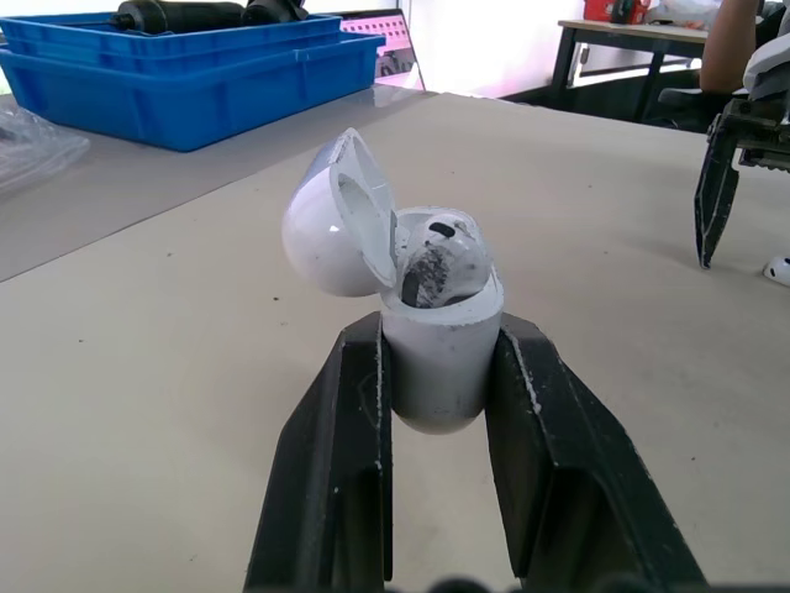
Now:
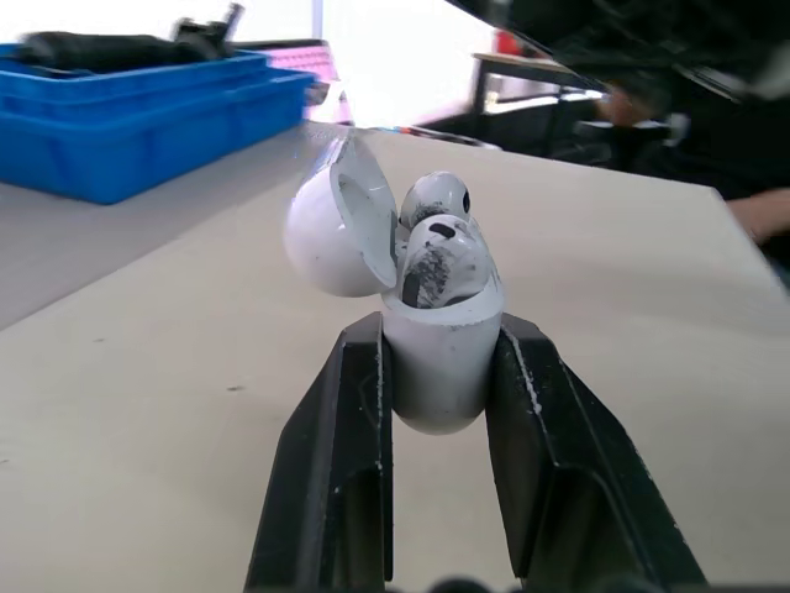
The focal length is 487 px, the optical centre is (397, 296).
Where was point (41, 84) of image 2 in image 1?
[128, 41]
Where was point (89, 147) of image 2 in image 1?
[168, 98]
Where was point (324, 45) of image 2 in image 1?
[399, 14]
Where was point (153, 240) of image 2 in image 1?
[219, 183]
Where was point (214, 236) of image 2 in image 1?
[274, 181]
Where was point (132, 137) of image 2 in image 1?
[206, 90]
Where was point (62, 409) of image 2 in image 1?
[127, 309]
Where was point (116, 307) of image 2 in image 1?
[181, 234]
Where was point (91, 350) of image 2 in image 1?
[156, 266]
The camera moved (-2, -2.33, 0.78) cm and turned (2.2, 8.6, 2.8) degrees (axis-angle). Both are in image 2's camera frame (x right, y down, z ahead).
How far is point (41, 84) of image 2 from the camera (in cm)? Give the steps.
In image 1: (128, 41)
Lens distortion: too large to triangulate
Depth ≈ 31.9 cm
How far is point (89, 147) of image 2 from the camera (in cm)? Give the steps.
In image 1: (168, 98)
Lens distortion: small
Without the rotation = (168, 98) rotated by (-2.2, -8.6, -2.8) degrees = (66, 117)
Disparity in y = 117 − 147 = -30 px
Pixels from centre = 117 − 296 = -179 px
Depth = (focal length × move down − pixels from centre × move ahead) / disparity = (487 × (-2.33) − (-179) × 0.78) / (-30) = (-1134.71 − (-139.62)) / (-30) = -995.09 / (-30) = 33.2 cm
